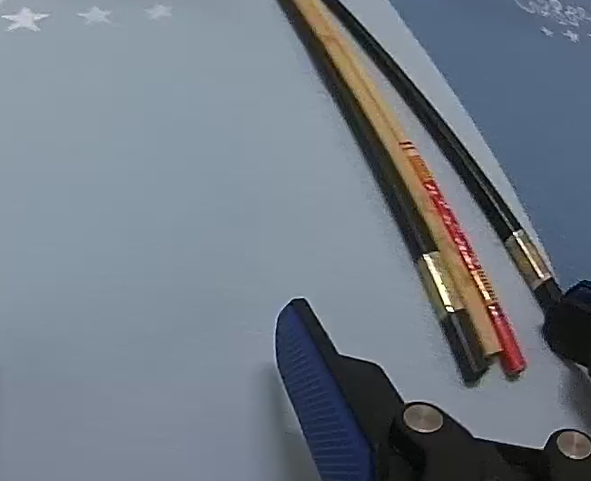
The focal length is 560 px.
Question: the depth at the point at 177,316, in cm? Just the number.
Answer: 14.3

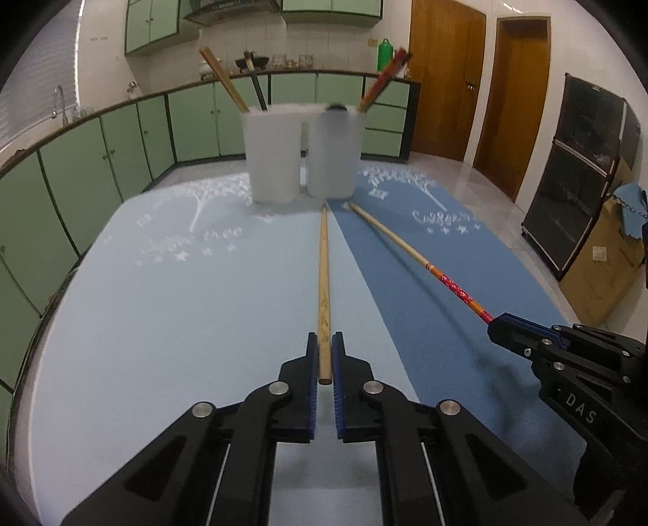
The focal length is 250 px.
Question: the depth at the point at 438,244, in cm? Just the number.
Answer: 26.4

